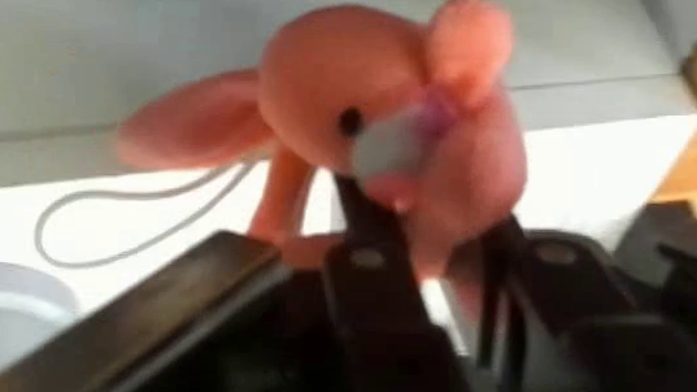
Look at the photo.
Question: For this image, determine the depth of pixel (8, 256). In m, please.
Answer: 0.202 metres.

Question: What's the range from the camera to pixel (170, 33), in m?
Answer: 0.203 metres.

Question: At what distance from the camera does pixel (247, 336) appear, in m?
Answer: 0.115 metres.

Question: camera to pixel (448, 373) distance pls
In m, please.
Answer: 0.099 metres.

